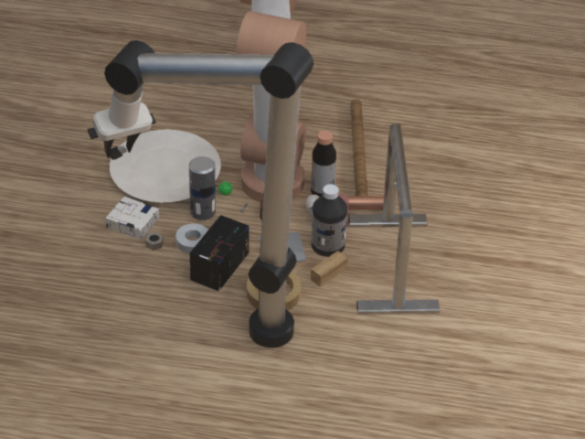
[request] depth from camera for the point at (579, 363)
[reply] The point at (579, 363) sits about 3.16 m away.
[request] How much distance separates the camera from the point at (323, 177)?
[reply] That's 3.44 m.
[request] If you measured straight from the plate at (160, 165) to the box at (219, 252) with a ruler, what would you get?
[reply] About 0.37 m apart.
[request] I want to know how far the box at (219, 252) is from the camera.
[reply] About 3.25 m.
